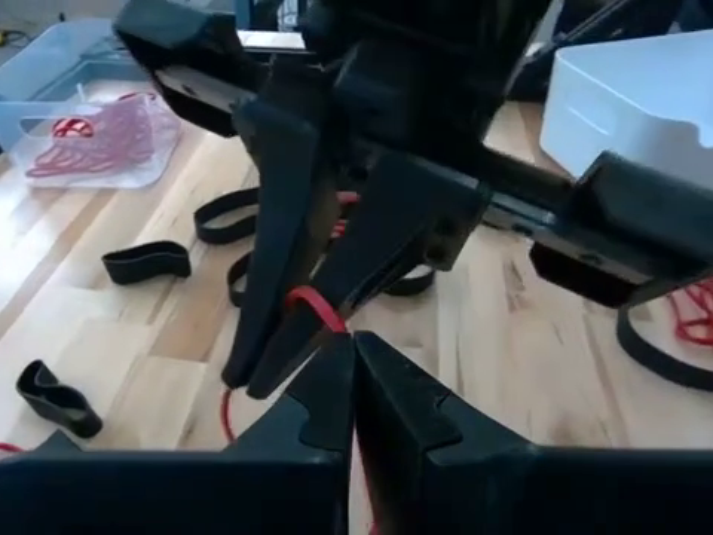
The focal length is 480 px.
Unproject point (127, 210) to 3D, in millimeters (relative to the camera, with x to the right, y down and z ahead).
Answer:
(-185, -46, 372)

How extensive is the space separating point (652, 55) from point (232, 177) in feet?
1.277

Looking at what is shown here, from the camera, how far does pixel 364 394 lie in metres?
0.086

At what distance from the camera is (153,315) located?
0.295 m

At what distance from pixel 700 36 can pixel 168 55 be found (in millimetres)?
499

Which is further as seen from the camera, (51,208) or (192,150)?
(192,150)

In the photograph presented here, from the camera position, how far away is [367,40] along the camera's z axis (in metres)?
0.136

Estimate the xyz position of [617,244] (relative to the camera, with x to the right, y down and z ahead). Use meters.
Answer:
(0.068, -0.006, 0.132)

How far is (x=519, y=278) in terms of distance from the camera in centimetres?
33.5

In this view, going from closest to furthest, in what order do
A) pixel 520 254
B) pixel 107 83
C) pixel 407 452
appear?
pixel 407 452 < pixel 520 254 < pixel 107 83

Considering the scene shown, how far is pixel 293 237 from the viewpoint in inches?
5.29

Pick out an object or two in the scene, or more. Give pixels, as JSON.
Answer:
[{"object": "red rubber band", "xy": [324, 309]}]

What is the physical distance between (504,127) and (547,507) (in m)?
0.498

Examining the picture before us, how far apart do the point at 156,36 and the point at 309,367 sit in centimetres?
11.8

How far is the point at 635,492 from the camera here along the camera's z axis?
38 millimetres

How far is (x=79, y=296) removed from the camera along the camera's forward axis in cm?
30.3

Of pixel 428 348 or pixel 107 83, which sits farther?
pixel 107 83

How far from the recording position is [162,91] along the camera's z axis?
0.592 ft
